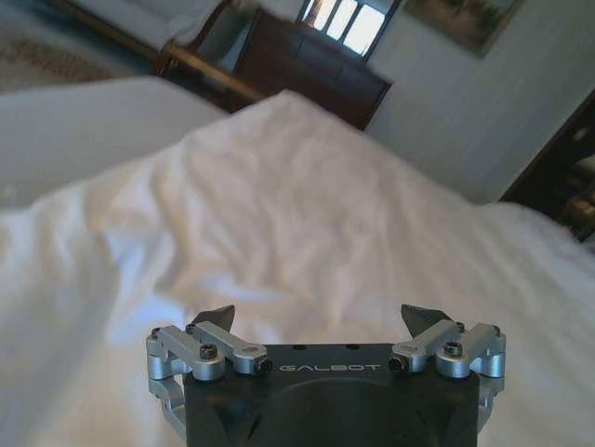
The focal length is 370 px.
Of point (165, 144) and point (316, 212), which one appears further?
point (165, 144)

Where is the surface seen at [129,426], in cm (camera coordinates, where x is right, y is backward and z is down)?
(-10.7, -22.9, 12.4)

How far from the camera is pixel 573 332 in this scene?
0.745 m

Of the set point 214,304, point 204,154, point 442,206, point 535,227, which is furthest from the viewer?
point 535,227

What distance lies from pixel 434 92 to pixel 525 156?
1.053 metres

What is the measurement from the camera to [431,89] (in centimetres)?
321.9

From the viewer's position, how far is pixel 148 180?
445mm

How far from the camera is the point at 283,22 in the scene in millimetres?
2705

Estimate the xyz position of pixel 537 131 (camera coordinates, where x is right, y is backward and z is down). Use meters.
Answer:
(2.134, -3.268, -0.863)

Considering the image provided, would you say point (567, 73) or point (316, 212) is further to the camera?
point (567, 73)

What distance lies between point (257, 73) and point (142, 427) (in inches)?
116.72

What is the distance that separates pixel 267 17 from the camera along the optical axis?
2702 mm

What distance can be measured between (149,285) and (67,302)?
7.0 centimetres

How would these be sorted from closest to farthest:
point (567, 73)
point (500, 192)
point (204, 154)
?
point (204, 154)
point (567, 73)
point (500, 192)

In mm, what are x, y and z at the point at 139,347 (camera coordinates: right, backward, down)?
(-123, -280, 92)

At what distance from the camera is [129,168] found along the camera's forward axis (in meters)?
0.514

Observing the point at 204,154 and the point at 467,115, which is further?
the point at 467,115

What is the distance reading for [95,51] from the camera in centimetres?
274.0

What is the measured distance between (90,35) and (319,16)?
6.235 ft

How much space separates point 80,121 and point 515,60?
3.405 meters

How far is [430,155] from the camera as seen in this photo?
3.457 m

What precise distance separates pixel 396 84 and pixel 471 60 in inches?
25.17

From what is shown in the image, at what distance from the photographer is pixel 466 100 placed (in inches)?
126.86
